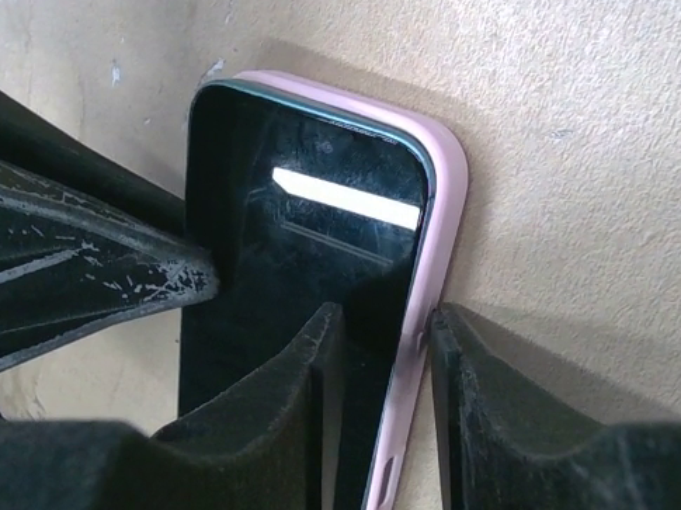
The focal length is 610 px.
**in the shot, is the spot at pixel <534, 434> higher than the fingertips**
no

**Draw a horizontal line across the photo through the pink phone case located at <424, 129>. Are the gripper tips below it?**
yes

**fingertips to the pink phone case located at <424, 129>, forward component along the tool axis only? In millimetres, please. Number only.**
23

